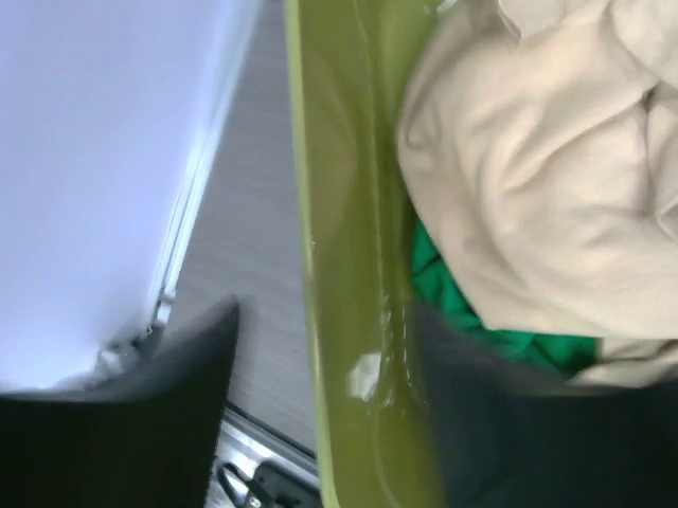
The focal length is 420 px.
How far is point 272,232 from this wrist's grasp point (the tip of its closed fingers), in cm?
23.5

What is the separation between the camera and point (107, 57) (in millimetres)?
322

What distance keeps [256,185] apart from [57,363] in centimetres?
27.1

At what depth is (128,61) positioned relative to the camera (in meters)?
0.34

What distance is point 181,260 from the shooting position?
41.1cm

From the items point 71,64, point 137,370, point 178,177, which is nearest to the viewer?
point 137,370

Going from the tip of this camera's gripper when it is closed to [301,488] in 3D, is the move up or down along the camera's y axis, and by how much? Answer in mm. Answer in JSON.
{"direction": "down", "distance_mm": 197}

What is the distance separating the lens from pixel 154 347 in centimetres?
44.2

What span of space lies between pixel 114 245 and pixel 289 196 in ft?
0.61

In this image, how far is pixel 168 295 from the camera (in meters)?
0.42

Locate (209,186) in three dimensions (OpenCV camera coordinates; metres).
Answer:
(-0.123, -0.066, 0.392)

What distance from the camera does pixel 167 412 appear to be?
6.8 centimetres

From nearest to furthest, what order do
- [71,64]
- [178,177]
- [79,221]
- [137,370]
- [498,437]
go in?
[498,437] < [137,370] < [71,64] < [79,221] < [178,177]

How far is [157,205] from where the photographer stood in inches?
16.21

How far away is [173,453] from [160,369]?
0.02 m

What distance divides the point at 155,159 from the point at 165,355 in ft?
1.16

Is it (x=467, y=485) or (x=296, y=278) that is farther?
(x=296, y=278)

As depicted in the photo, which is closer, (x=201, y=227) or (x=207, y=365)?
(x=207, y=365)

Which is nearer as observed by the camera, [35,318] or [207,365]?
[207,365]

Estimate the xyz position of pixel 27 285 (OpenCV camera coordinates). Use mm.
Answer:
(-262, 24, 344)

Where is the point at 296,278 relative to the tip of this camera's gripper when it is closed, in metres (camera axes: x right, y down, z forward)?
(-0.036, 0.002, 0.221)

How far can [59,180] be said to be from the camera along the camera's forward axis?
0.33 metres

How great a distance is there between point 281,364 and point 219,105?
0.24 metres

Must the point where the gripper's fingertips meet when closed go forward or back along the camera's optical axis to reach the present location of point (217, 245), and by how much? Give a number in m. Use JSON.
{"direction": "forward", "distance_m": 0.244}

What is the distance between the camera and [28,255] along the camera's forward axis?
1.097 feet

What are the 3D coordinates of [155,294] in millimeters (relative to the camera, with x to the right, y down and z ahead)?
(-196, 41, 439)

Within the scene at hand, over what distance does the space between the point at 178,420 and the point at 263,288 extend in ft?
1.02
